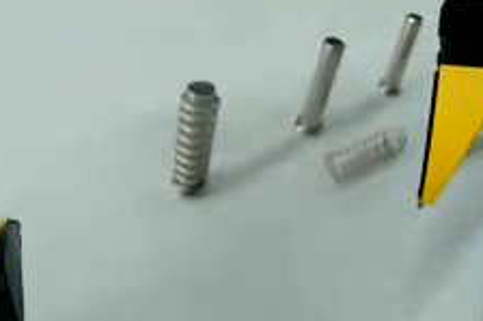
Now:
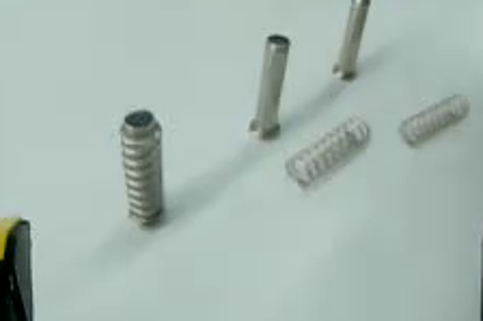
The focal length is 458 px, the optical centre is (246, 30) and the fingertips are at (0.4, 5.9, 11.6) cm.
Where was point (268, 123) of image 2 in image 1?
[313, 120]
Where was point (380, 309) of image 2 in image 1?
[397, 302]
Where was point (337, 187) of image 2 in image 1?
[370, 188]
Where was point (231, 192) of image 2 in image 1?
[271, 177]
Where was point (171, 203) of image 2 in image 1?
[213, 178]
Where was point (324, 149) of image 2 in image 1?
[362, 151]
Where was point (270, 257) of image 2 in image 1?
[299, 239]
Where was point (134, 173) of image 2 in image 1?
[187, 140]
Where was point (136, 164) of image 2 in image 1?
[191, 131]
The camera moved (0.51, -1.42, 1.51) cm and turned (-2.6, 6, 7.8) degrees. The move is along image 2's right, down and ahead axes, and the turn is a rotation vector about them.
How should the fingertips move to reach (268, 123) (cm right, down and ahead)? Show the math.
In image 1: (313, 120)
Lens distortion: small
Without the rotation = (313, 120) rotated by (2.6, -6, -7.8) degrees = (274, 91)
Shift in y = 91 − 123 = -32 px
Pixels from centre = 91 − 30 = 61 px
Depth = (focal length × move down − pixels from centre × move ahead) ÷ shift = (458 × (-1.42) − 61 × 1.51) ÷ (-32) = (-650.36 − 92.11) ÷ (-32) = -742.47 ÷ (-32) = 23.2 cm
Right of the camera = (x − centre x) × depth ÷ focal length = (268 − 246) × 23.2 ÷ 458 = 1.1 cm
Down from the camera = (y − centre y) × depth ÷ focal length = (123 − 30) × 23.2 ÷ 458 = 4.7 cm
Offset = (right, down, depth) − fingertips = (1.1, 4.7, 23.2) − (0.4, 5.9, 11.6) = (0.7, -1.2, 11.6) cm
Between the fingers? no
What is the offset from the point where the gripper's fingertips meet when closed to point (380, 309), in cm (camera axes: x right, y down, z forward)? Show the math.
In image 1: (397, 302)
Lens distortion: too large to triangulate
Depth ≈ 15.3 cm
Right of the camera ≈ 5.4 cm
Down from the camera ≈ 11.2 cm
Offset = (right, down, depth) − fingertips = (5.4, 11.2, 15.3) − (0.4, 5.9, 11.6) = (5.0, 5.3, 3.7) cm
Between the fingers? no
